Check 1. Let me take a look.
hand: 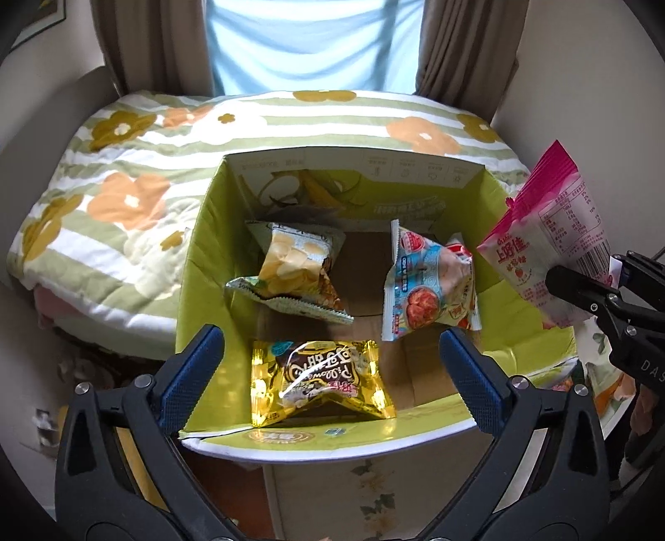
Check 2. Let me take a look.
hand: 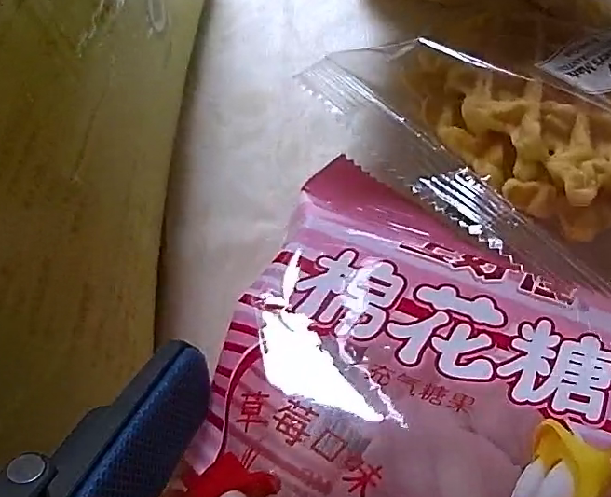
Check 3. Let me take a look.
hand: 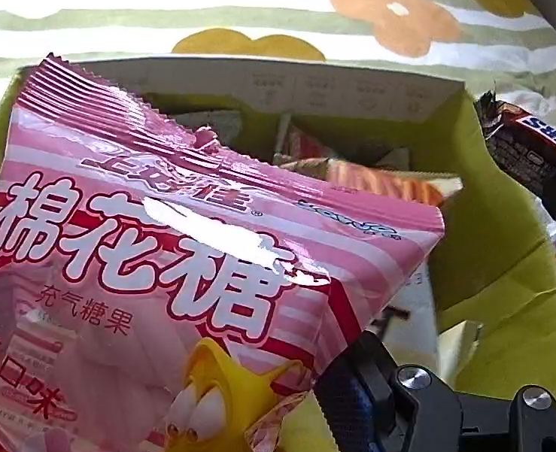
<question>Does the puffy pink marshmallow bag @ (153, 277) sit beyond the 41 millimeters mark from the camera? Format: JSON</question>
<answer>{"answer": true}</answer>
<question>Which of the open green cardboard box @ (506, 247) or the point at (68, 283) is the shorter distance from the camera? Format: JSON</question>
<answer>{"answer": "point at (68, 283)"}</answer>
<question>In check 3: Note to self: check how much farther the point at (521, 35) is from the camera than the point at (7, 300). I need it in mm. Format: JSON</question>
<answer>{"answer_mm": 834}</answer>
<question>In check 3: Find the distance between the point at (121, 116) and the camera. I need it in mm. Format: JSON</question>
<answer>{"answer_mm": 102}</answer>
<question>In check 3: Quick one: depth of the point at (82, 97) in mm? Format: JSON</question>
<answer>{"answer_mm": 105}</answer>
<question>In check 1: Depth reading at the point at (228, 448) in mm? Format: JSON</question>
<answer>{"answer_mm": 99}</answer>
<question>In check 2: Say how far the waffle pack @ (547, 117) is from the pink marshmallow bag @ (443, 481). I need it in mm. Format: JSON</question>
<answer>{"answer_mm": 81}</answer>
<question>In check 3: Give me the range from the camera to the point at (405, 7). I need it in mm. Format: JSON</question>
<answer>{"answer_mm": 888}</answer>
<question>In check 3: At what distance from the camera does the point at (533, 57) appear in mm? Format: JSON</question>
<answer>{"answer_mm": 874}</answer>
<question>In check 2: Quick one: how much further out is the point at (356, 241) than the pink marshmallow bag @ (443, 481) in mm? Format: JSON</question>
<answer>{"answer_mm": 31}</answer>
